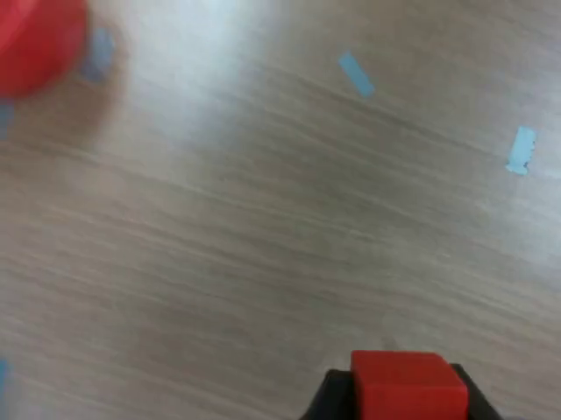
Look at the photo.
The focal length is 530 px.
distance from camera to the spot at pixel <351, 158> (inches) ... 10.7
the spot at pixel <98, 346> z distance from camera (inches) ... 10.6
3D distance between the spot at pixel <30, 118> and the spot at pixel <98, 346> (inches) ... 4.6
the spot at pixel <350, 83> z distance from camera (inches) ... 10.6
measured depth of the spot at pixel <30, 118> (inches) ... 10.4
